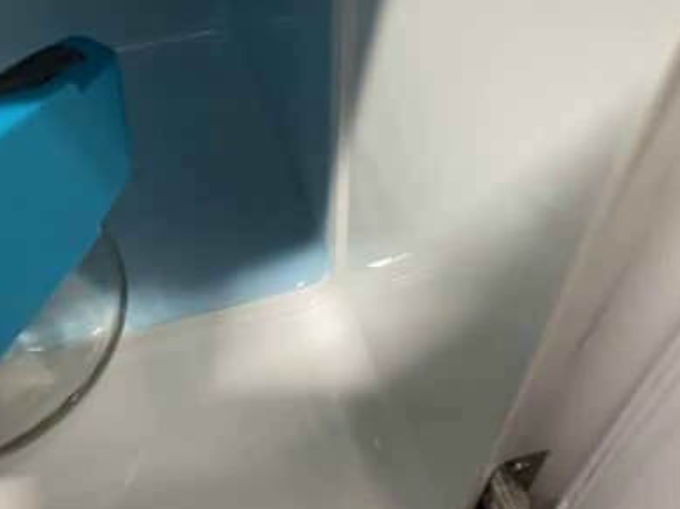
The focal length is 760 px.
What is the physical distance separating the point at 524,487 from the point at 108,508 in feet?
0.339

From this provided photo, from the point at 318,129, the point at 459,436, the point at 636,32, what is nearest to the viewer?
the point at 636,32

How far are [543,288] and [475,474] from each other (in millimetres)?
63

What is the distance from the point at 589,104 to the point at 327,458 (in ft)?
0.456

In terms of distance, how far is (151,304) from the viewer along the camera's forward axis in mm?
230

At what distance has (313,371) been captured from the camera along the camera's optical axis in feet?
0.715

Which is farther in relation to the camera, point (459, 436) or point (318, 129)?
point (318, 129)

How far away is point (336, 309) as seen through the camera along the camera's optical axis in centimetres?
22.7

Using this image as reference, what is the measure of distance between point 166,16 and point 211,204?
0.088 m

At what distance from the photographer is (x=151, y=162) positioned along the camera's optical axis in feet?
0.861

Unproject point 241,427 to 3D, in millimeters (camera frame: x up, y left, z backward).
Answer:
(-47, 27, -209)

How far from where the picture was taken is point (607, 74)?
0.085m

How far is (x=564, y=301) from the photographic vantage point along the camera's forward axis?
111 millimetres

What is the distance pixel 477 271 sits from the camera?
0.135 m

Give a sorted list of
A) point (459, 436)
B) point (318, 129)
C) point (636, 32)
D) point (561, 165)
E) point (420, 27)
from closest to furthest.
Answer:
point (636, 32) < point (561, 165) < point (420, 27) < point (459, 436) < point (318, 129)

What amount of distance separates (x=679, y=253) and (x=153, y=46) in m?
0.239

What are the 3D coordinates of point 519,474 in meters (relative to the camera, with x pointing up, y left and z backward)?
(-0.045, -0.037, -0.163)

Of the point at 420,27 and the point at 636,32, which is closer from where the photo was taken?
the point at 636,32

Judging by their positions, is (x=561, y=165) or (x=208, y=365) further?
(x=208, y=365)

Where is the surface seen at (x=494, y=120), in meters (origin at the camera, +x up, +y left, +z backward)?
(0.020, -0.023, -0.113)

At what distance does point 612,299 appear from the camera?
11.5 centimetres

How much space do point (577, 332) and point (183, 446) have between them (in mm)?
123

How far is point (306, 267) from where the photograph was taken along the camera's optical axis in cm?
23.7
